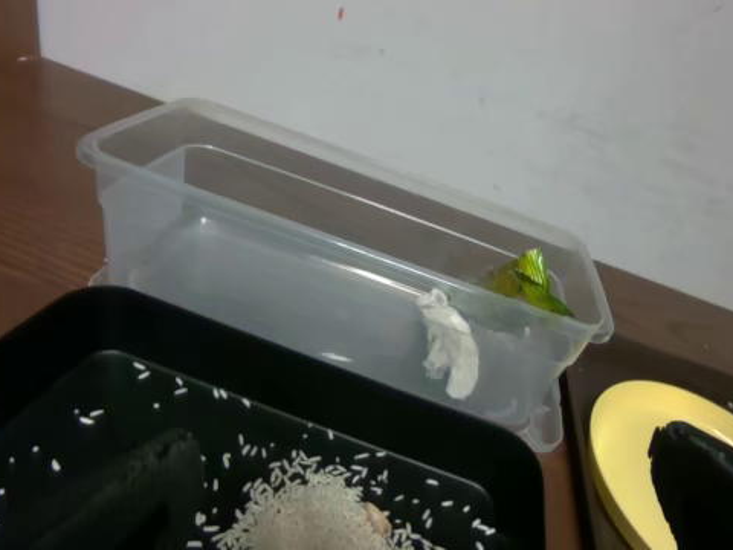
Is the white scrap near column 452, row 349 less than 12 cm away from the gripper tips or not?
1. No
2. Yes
1
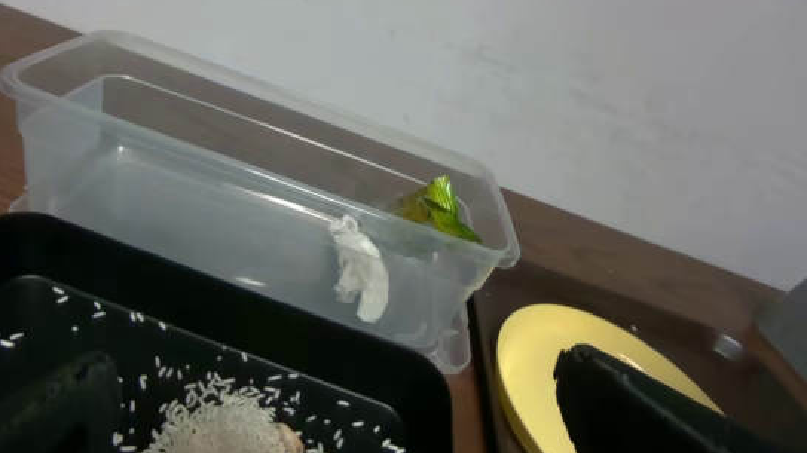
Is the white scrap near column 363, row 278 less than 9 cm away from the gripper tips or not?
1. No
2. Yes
1
